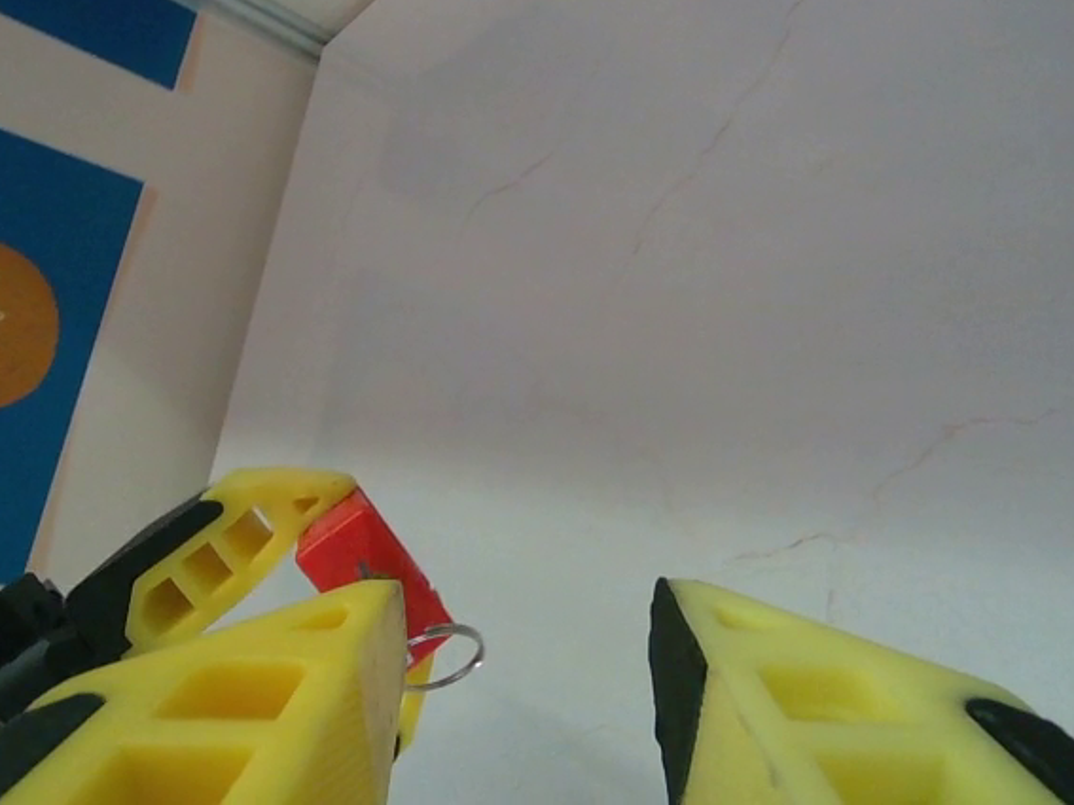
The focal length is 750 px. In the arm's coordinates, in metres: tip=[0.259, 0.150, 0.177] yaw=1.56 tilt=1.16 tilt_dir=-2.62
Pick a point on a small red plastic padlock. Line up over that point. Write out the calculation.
Small red plastic padlock: pixel (349, 544)
Going straight down, the gripper lands at: (1017, 665)
Error right in the picture ≈ -0.083 m
Error up in the picture ≈ 0.023 m
Picture right, in the arm's axes = (cos(yaw), sin(yaw)) = (cos(1.56), sin(1.56)) = (0.011, 1.000)
Picture up, in the arm's axes = (-sin(yaw), cos(yaw)) = (-1.000, 0.011)
Move = error right · picture right + error up · picture up = -0.083 · (0.011, 1.000) + 0.023 · (-1.000, 0.011) = (-0.024, -0.083) m
Goal = tip + move = (0.259, 0.150) + (-0.024, -0.083) = (0.235, 0.067) m
Length of the move = √((-0.024)² + (-0.083)²) = 0.086 m
Lined up to begin with (within 0.02 m)? 0.086 ≥ 0.02, so no
